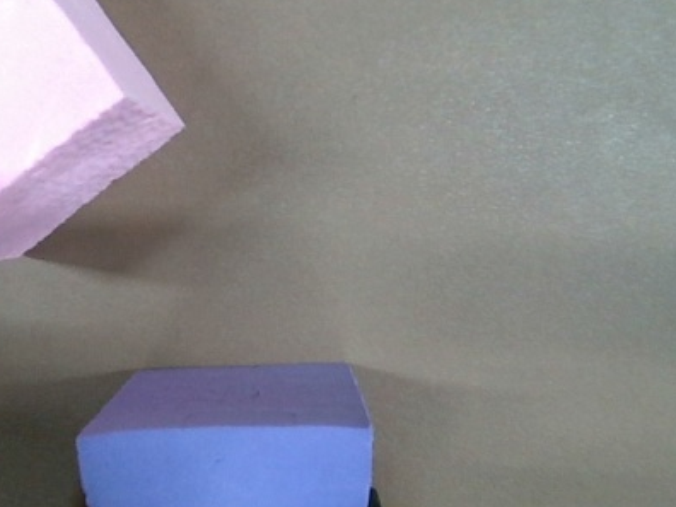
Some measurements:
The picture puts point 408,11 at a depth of 0.178 m.
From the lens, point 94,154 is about 0.141 m away.
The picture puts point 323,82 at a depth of 0.179 m.
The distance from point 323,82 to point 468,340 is 0.081 m.
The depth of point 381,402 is 0.187 m.
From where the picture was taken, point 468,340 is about 0.186 m away.
